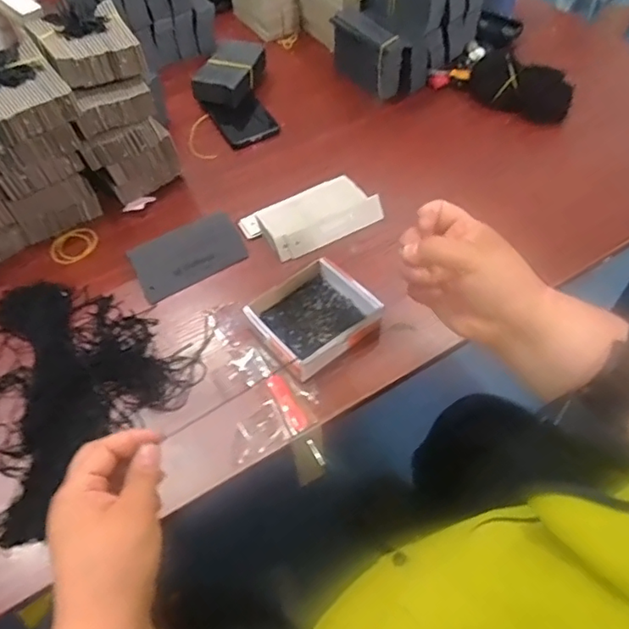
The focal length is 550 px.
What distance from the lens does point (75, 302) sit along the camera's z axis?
0.634 metres

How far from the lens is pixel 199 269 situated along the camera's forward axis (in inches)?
25.56

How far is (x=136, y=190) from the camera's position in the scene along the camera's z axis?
2.373 feet

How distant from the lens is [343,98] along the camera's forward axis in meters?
0.852

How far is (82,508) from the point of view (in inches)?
13.46

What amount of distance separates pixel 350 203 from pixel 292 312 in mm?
161

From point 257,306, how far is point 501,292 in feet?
0.914

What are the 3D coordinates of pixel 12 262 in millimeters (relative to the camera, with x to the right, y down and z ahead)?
(-374, -65, 683)

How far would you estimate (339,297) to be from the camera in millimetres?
607

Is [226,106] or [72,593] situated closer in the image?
[72,593]

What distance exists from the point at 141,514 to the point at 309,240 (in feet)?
1.261

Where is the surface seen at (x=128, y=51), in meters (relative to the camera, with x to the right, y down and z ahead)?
(-0.207, -0.292, 0.613)

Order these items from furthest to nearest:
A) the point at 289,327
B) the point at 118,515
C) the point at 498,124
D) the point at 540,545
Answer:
the point at 498,124 > the point at 289,327 > the point at 118,515 > the point at 540,545

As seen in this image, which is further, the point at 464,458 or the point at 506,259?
the point at 464,458

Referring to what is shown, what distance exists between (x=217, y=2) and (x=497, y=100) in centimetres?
56.1

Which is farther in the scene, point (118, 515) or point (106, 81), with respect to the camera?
point (106, 81)

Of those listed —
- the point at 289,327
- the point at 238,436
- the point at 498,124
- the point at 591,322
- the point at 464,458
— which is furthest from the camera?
the point at 498,124

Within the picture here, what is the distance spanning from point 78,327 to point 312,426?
0.286 meters

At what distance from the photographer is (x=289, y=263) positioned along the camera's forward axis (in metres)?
0.664

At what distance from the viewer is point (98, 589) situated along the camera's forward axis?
12.47 inches

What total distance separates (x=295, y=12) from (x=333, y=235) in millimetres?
508

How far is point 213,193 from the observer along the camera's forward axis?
0.750m

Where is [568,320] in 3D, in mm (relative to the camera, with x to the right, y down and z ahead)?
(185, 5, 402)
